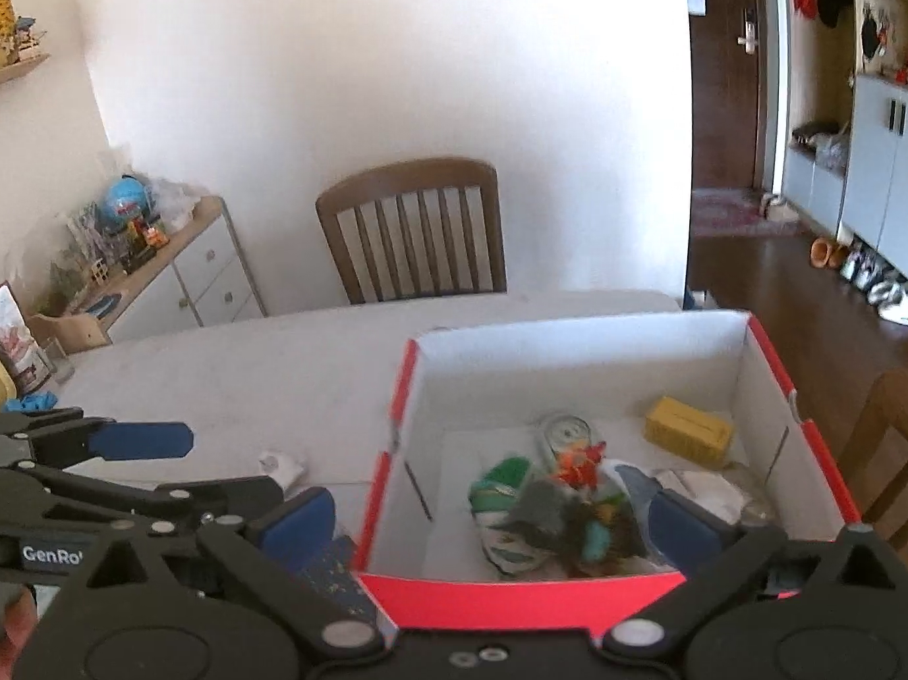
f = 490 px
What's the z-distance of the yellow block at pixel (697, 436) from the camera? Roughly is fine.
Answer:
Approximately 0.36 m.
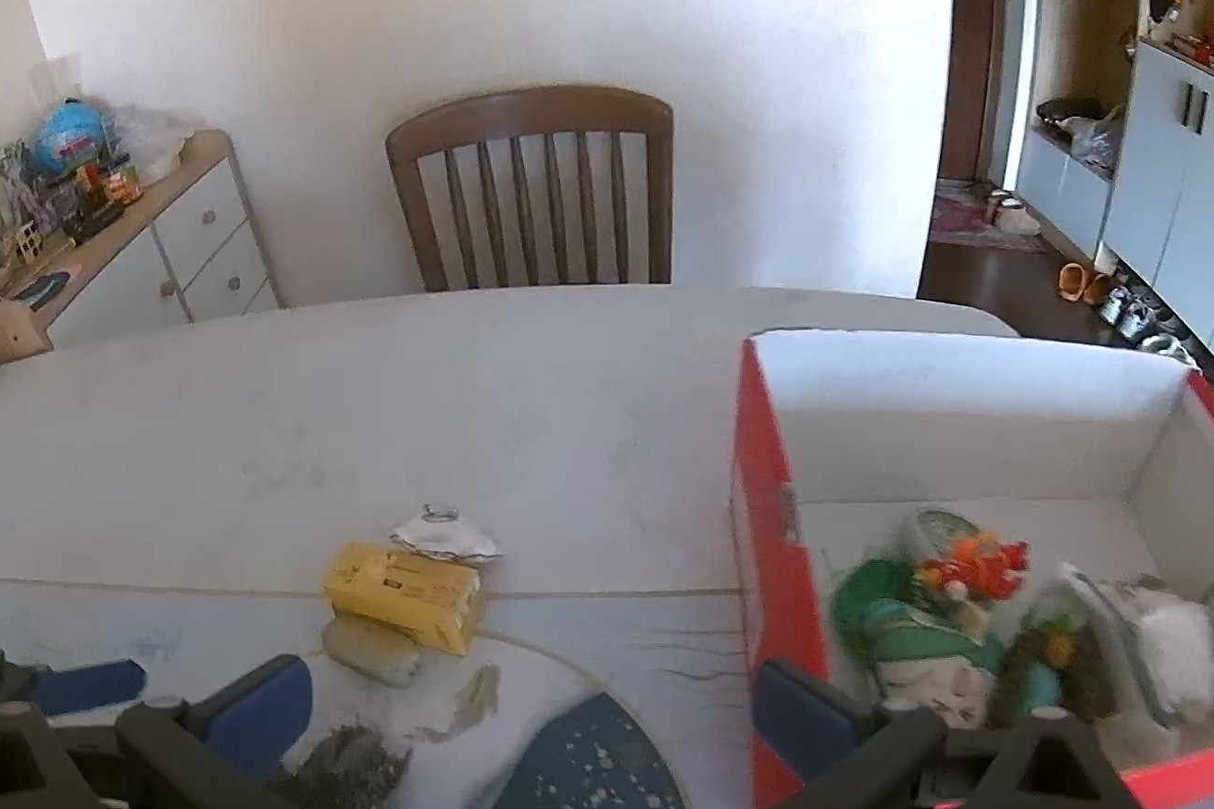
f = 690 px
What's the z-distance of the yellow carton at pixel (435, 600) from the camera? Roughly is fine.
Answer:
Approximately 0.31 m.
